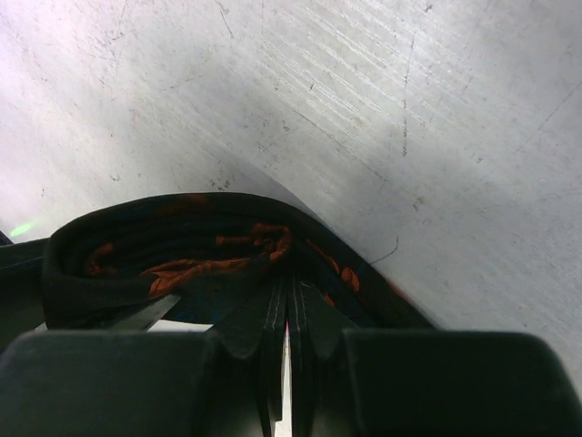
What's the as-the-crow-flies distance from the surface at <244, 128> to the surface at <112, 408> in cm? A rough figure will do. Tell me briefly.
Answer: roughly 11 centimetres
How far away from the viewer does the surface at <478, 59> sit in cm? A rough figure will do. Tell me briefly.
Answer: Depth: 8 centimetres.
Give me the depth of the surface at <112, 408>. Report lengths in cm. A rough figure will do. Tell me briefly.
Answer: That's 3 centimetres.
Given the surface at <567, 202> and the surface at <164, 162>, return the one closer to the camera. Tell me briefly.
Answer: The surface at <567, 202>, by the look of it.
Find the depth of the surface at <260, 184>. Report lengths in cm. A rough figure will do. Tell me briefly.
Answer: About 14 centimetres.
